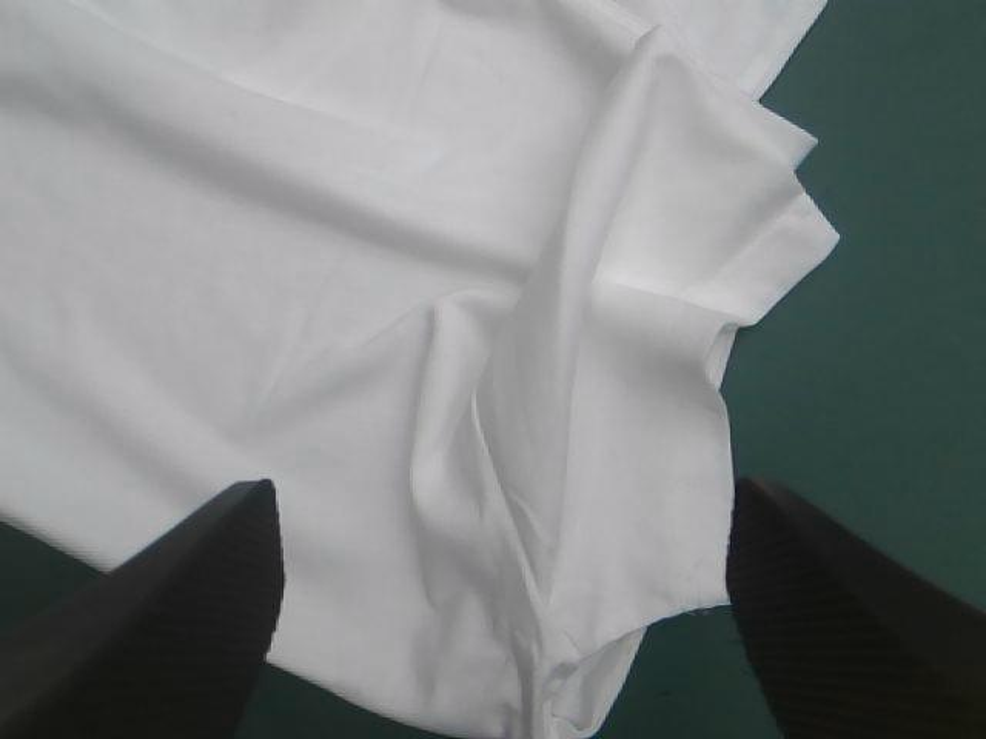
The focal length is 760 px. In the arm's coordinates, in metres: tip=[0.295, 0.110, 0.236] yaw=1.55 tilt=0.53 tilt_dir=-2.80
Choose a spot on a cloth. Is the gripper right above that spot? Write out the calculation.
Cloth: at (422, 265)
Where the gripper would land: (579, 481)
Gap right in the picture ≈ -0.060 m
Gap up in the picture ≈ 0.080 m
Picture right, in the arm's axes = (cos(yaw), sin(yaw)) = (cos(1.55), sin(1.55)) = (0.021, 1.000)
Picture up, in the arm's axes = (-sin(yaw), cos(yaw)) = (-1.000, 0.021)
Move = gap right × picture right + gap up × picture up = -0.060 × (0.021, 1.000) + 0.080 × (-1.000, 0.021) = (-0.081, -0.058) m
New position = tip + move = (0.295, 0.110) + (-0.081, -0.058) = (0.214, 0.052) m
Length of the move = √((-0.081)² + (-0.058)²) = 0.100 m
Lined up (within 0.02 m)? 0.100 ≥ 0.02, so no
